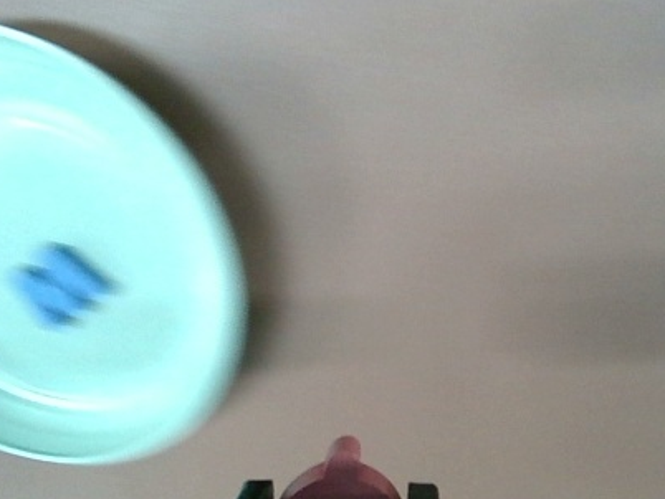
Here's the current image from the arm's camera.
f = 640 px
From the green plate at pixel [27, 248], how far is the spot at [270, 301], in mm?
112 mm

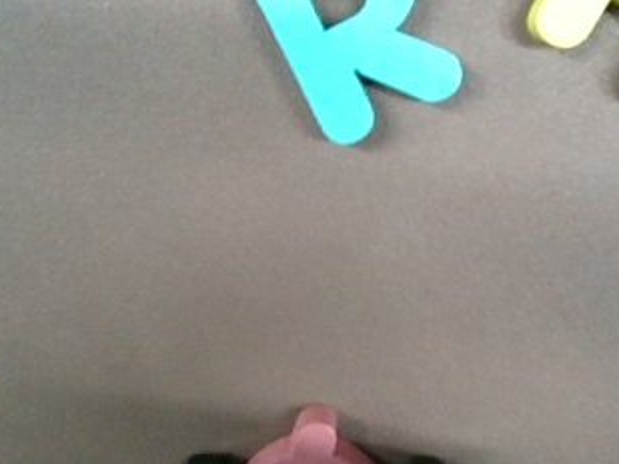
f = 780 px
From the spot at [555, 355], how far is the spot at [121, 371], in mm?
83 mm

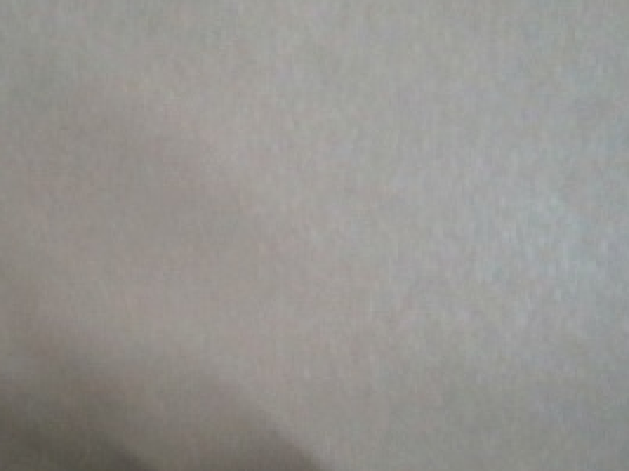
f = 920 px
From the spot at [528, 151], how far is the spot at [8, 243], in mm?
80 mm

